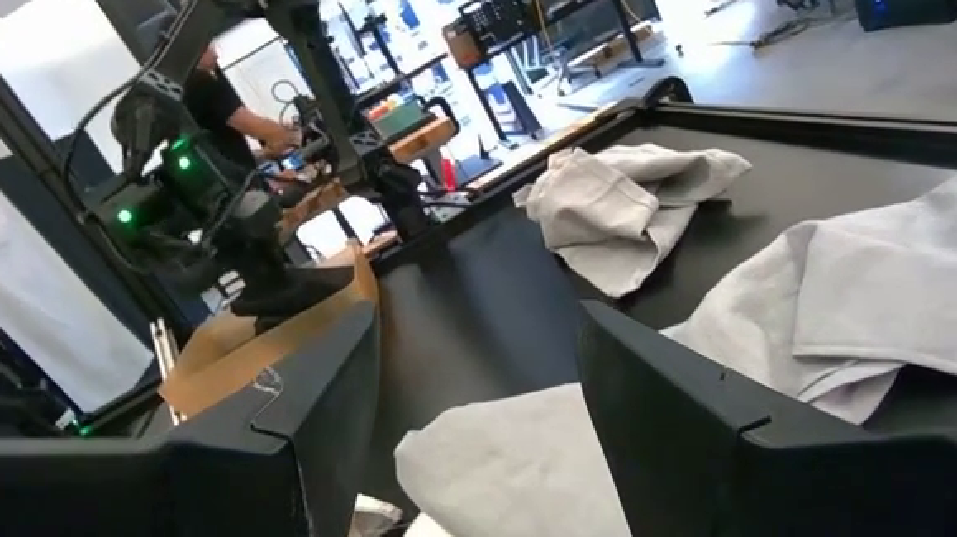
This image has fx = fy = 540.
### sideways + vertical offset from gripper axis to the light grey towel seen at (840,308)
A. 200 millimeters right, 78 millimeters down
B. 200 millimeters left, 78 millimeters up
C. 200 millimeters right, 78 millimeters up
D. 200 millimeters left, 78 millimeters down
A. 200 millimeters right, 78 millimeters down

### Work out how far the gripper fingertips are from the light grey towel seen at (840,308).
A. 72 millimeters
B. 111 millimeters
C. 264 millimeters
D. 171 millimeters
C. 264 millimeters

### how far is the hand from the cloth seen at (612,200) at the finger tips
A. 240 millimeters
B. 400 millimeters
B. 400 millimeters

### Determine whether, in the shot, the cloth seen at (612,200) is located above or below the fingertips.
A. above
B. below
A. above

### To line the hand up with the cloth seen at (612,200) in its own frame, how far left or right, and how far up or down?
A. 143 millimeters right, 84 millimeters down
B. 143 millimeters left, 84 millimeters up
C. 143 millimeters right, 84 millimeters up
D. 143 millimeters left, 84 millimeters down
A. 143 millimeters right, 84 millimeters down

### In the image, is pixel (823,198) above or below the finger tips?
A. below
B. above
B. above

